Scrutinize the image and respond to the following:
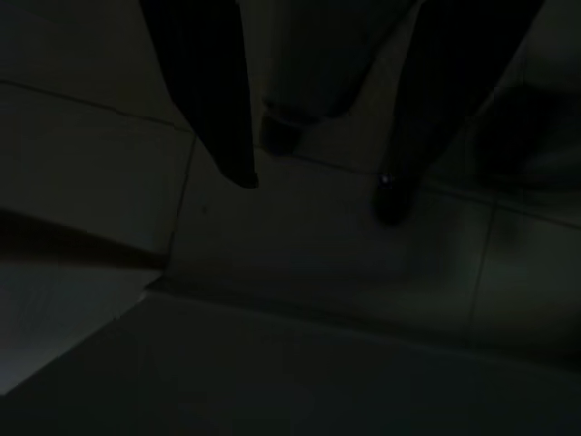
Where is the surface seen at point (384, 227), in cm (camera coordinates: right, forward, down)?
(17.6, 66.7, 0.5)

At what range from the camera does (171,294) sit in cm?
55.7

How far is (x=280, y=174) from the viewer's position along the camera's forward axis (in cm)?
64.4

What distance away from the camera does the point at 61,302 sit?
0.606 metres

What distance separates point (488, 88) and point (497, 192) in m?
0.724

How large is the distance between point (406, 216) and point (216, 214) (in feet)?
1.145

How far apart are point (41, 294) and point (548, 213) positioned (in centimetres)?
96.4

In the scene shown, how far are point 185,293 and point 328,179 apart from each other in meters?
0.315

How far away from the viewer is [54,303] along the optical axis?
0.606 metres

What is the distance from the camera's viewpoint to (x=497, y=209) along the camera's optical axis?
69.5cm

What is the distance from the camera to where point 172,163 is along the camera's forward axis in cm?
62.3

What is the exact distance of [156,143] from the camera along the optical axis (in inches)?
24.38

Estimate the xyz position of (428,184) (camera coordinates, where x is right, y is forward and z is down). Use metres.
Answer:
(0.261, 0.676, -0.075)

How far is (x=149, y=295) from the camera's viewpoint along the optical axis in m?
0.534

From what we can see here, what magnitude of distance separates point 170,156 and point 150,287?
0.736 ft

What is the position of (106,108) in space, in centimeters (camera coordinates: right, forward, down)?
(-31.2, 61.0, -19.9)

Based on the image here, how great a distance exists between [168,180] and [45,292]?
10.96 inches

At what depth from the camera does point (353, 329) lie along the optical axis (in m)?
0.586
